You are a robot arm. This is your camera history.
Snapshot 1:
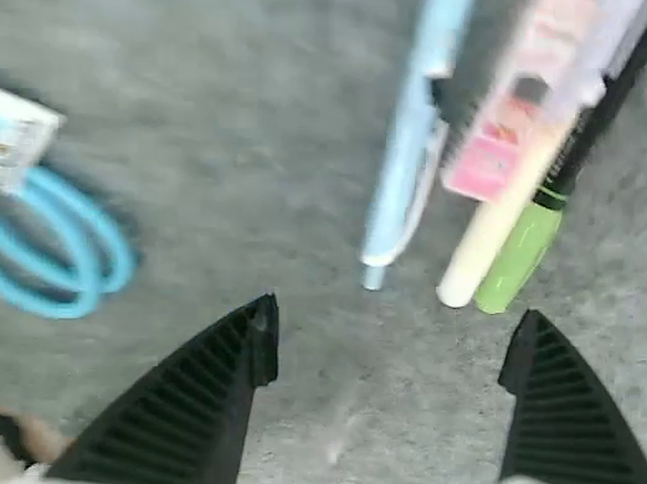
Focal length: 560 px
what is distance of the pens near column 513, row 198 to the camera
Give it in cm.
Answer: 16.2 cm
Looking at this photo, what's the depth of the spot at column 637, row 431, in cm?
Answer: 22.0 cm
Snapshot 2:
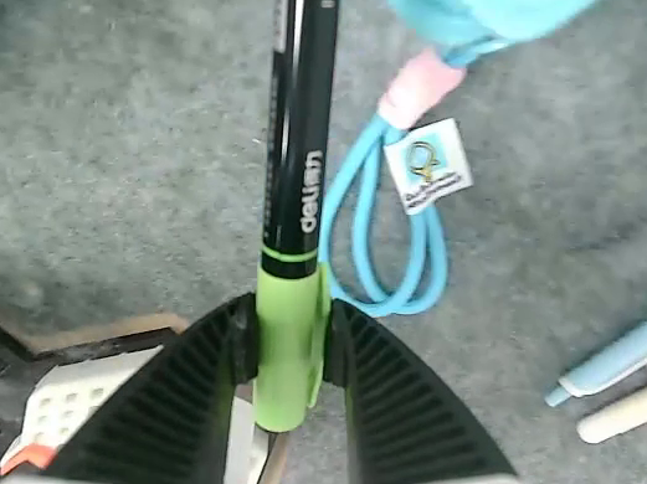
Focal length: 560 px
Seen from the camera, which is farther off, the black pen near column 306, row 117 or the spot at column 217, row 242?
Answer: the spot at column 217, row 242
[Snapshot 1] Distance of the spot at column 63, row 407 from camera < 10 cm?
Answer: no
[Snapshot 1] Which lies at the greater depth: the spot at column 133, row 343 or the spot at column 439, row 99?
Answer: the spot at column 133, row 343
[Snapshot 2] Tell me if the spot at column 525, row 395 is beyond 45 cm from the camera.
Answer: no
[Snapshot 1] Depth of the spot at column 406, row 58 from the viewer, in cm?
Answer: 16.0 cm
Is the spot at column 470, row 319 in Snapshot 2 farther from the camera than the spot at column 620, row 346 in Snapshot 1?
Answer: yes
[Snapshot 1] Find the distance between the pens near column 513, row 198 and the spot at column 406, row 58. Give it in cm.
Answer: 5.1 cm
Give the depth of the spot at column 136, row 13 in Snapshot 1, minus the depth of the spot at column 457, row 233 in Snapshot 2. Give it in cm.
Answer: -6.4 cm
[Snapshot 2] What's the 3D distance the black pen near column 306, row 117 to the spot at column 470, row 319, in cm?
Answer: 15.8 cm
